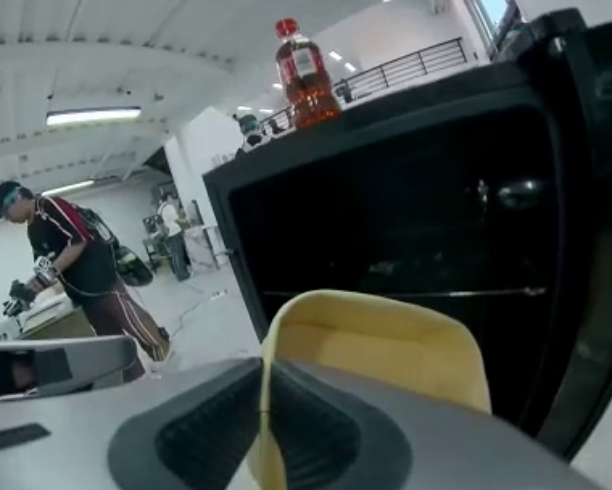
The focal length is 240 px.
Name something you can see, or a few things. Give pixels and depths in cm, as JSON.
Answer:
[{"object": "red-labelled bottle", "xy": [303, 71], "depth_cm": 23.8}]

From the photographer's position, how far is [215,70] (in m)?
2.49

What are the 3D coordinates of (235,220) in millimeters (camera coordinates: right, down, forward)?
(-90, -32, 303)

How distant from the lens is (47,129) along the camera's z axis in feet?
6.40

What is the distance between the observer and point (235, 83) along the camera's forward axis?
2897 millimetres

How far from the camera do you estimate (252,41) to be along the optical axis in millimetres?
2386

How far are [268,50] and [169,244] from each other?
11.032ft

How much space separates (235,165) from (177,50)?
297.8 centimetres

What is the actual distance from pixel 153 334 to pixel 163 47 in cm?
279.4

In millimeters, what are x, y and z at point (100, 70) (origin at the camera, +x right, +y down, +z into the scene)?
(-2062, -1846, 1634)

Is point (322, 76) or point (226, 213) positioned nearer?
point (322, 76)

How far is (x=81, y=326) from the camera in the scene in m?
0.90

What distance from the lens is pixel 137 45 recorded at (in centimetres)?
161.7

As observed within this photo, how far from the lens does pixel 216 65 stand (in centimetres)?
250.1

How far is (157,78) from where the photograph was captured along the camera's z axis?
2.30m

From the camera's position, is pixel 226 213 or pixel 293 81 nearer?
pixel 293 81

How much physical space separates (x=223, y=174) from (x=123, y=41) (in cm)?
267.1
